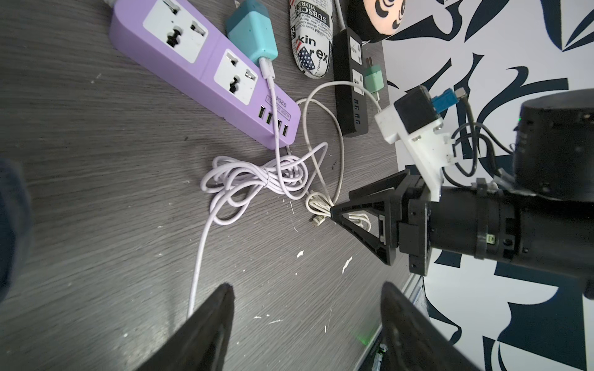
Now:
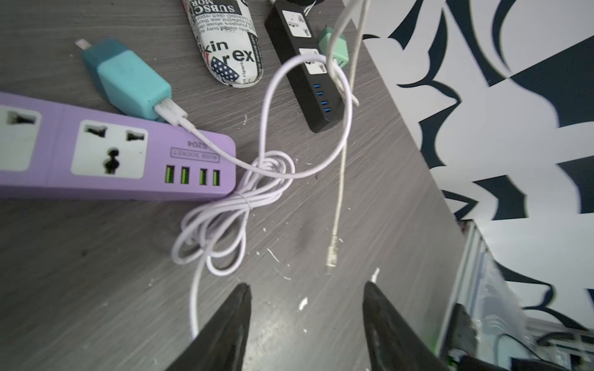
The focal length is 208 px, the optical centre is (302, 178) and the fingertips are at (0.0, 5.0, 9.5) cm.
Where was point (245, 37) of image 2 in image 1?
[327, 44]
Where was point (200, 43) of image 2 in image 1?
[296, 32]
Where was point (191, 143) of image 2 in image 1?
[278, 98]
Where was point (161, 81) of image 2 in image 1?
[275, 47]
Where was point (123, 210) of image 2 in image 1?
[215, 122]
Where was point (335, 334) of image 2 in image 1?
[314, 288]
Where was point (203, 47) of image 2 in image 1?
[298, 36]
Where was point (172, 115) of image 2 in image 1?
[268, 71]
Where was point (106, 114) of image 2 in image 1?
[239, 51]
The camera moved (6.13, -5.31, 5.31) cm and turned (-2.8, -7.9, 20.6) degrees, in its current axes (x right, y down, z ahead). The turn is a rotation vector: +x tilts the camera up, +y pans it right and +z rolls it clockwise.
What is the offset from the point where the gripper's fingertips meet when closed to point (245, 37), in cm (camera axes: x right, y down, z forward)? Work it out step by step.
Match in image 1: (327, 44)
Lens distortion: small
Corrected for the turn = (327, 44) rotated by (2.8, 7.9, -20.6) degrees = (304, 22)
Shift in x = 304 - 245 = 59 px
Pixels from centre = 304 - 302 = 2 px
Depth = (focal length × move right - pixels from centre × move ahead) / shift = (208 × 6.13 - 2 × 5.31) / 59 = (1275.04 - 10.62) / 59 = 1264.42 / 59 = 21.4 cm
Right of the camera ≈ -5.9 cm
Down from the camera ≈ -13.6 cm
From the fingertips = (right, down, depth) - fingertips = (-5.9, -13.6, 21.4) - (0.0, 5.0, 9.5) = (-5.9, -18.6, 11.9) cm
Between the fingers? no
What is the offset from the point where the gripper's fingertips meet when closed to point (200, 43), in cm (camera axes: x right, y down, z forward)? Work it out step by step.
Match in image 1: (296, 32)
Lens distortion: small
Corrected for the turn = (296, 32) rotated by (2.8, 7.9, -20.6) degrees = (270, 25)
Shift in x = 270 - 200 = 70 px
Pixels from centre = 270 - 302 = -32 px
Depth = (focal length × move right - pixels from centre × move ahead) / shift = (208 × 6.13 - (-32) × 5.31) / 70 = (1275.04 - (-169.92)) / 70 = 1444.96 / 70 = 20.6 cm
Right of the camera ≈ -10.1 cm
Down from the camera ≈ -12.5 cm
From the fingertips = (right, down, depth) - fingertips = (-10.1, -12.5, 20.6) - (0.0, 5.0, 9.5) = (-10.1, -17.5, 11.1) cm
Between the fingers? no
